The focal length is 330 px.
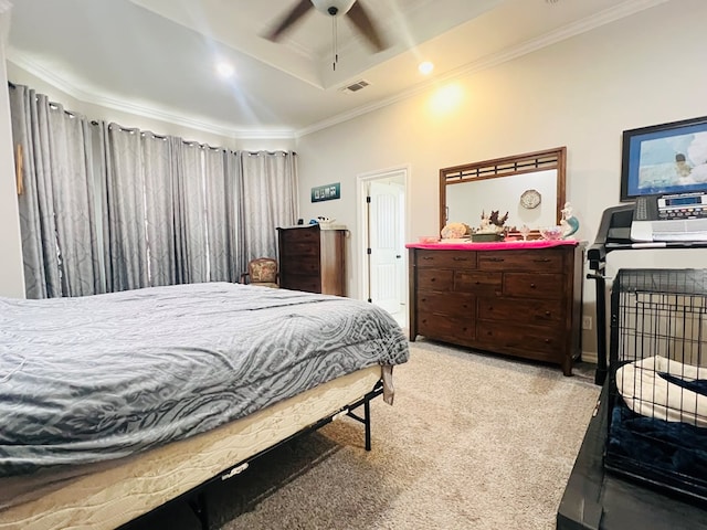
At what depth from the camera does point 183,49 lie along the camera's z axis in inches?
123

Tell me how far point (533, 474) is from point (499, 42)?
3.36 m

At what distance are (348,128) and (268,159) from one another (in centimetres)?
141

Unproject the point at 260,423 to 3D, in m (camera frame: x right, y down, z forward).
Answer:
(-0.33, 0.57, 1.20)

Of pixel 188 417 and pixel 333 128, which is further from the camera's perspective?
pixel 333 128

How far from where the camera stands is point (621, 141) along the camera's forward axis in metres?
2.67

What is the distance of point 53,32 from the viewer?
2.82 metres

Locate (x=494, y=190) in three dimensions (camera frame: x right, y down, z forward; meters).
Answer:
(1.41, -0.75, 3.35)

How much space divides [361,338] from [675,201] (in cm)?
182

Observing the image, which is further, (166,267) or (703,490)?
(166,267)

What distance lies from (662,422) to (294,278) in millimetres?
4051

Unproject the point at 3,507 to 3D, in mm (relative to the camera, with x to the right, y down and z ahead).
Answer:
(-746, 517, 713)

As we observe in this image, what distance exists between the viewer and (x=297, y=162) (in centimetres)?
543

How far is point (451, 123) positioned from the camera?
3623mm

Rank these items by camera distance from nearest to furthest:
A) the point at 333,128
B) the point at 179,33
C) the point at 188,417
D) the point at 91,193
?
the point at 188,417 → the point at 179,33 → the point at 91,193 → the point at 333,128

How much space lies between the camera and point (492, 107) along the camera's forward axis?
10.9 feet

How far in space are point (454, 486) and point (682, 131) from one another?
2.92 metres

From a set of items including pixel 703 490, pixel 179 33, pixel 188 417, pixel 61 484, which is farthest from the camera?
pixel 179 33

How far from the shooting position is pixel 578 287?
2729mm

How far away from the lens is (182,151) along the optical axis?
4.58 metres

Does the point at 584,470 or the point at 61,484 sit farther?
the point at 584,470

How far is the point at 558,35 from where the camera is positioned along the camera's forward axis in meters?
2.90

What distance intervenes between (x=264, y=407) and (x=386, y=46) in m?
3.37
